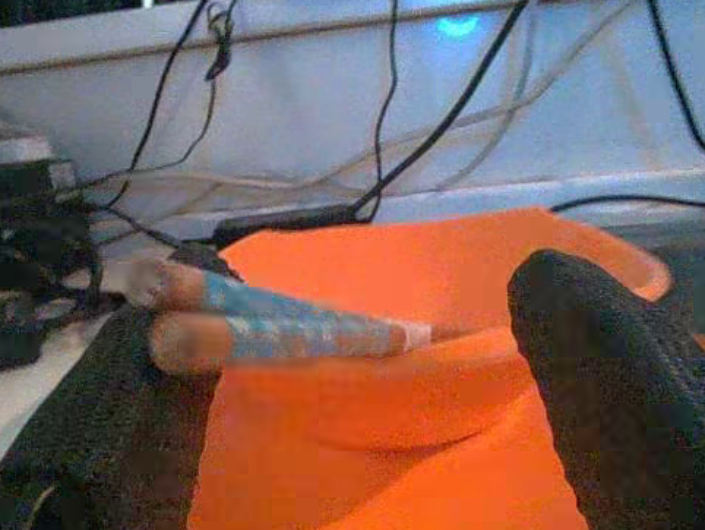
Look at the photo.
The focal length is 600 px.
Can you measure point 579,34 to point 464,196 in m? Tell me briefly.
Looks like 0.176 m.
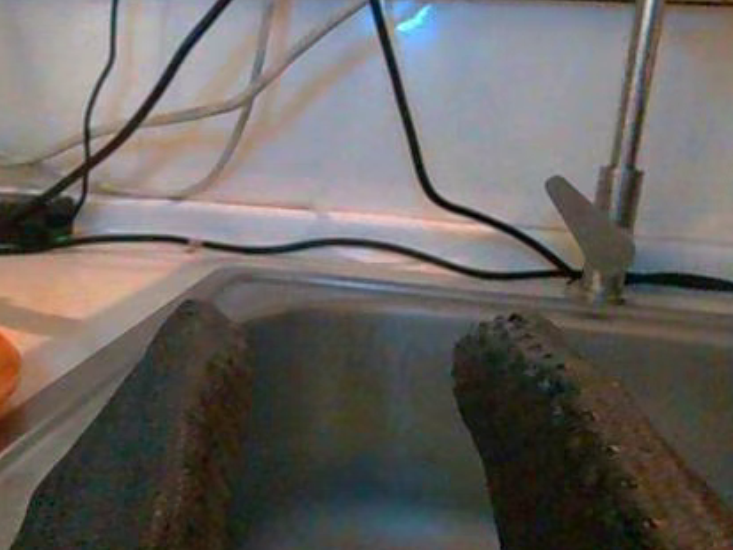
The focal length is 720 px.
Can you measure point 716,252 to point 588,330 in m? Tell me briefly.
Looks like 0.147 m.
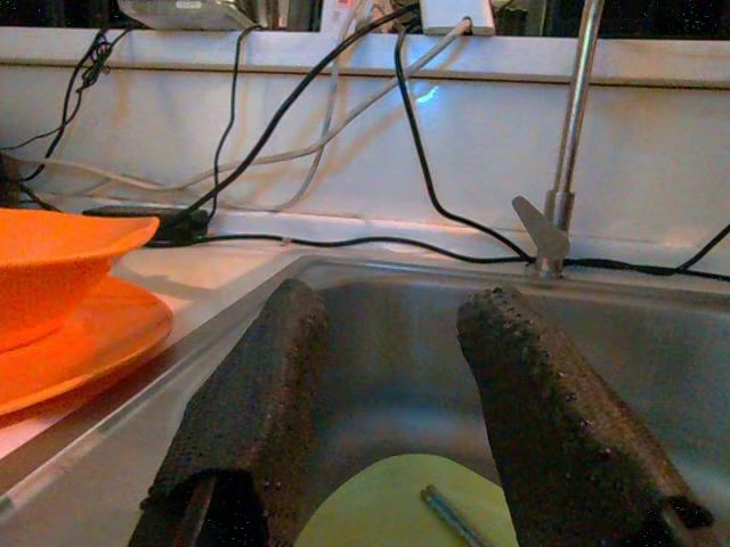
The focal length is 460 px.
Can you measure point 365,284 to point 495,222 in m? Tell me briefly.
Looks like 0.183 m.
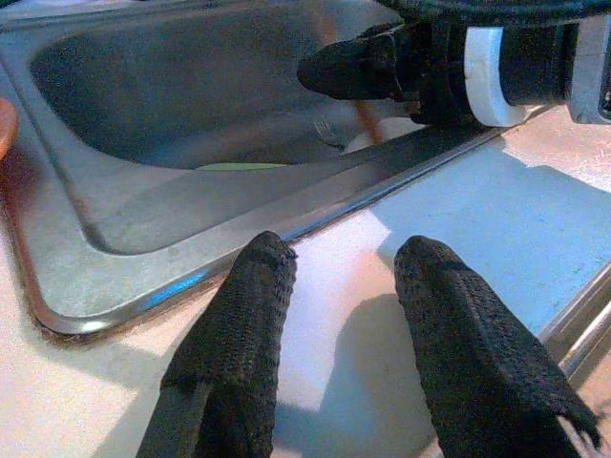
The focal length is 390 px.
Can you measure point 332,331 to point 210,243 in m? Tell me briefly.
Looks like 0.044 m.
